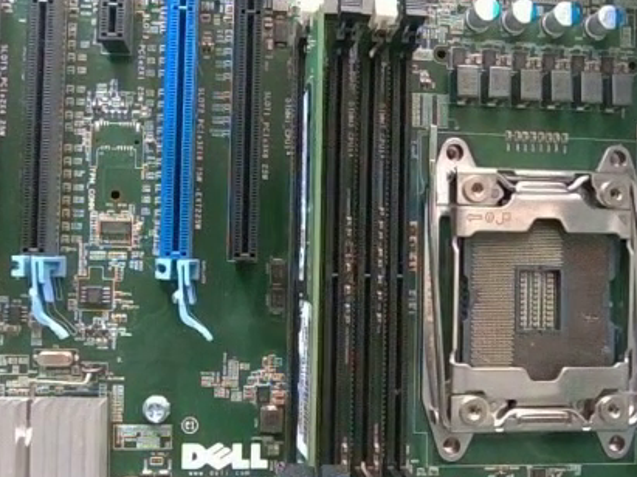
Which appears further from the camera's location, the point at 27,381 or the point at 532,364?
the point at 532,364

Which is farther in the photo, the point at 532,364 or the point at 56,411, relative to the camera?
the point at 532,364

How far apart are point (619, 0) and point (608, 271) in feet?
0.302

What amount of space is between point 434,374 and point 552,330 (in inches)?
1.65

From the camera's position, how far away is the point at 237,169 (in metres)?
0.187

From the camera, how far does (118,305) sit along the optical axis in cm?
18.3

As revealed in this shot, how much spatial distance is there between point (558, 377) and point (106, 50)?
0.176m

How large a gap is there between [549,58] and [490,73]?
0.025m

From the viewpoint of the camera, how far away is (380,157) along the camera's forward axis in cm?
19.5

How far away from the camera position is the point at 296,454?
180 millimetres

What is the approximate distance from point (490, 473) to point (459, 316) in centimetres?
5.2

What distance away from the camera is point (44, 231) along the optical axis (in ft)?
0.570

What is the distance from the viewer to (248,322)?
0.189 meters

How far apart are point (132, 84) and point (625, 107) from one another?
0.162 metres

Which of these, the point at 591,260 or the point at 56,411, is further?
the point at 591,260

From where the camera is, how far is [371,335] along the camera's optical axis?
7.48 inches

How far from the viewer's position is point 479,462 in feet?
0.646

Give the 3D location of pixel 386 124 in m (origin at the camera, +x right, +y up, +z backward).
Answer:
(0.021, 0.036, -0.197)

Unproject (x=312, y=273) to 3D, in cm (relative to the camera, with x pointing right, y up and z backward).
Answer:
(-0.2, -1.0, -16.6)

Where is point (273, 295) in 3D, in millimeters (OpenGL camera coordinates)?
(-14, -18, -190)

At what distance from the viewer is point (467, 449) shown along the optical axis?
0.645ft
